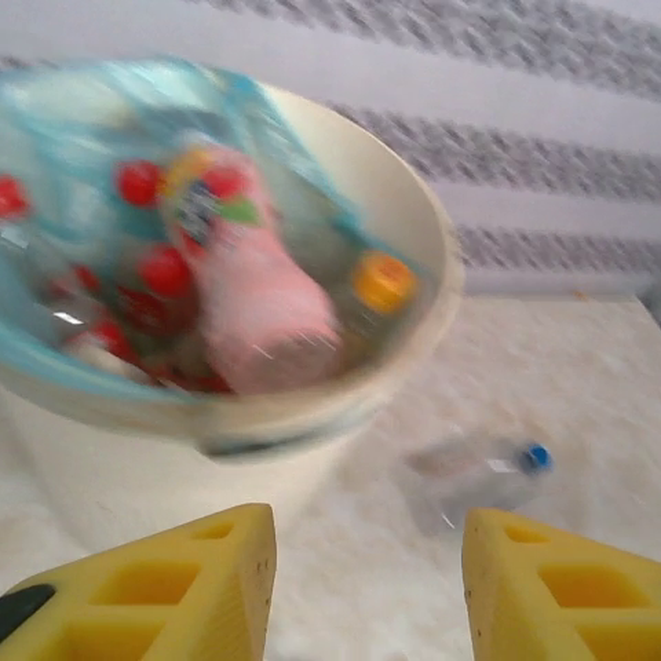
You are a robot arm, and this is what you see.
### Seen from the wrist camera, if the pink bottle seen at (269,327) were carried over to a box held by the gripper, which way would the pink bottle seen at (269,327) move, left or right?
Right

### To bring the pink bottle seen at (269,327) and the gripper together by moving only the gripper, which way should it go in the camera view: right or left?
Left

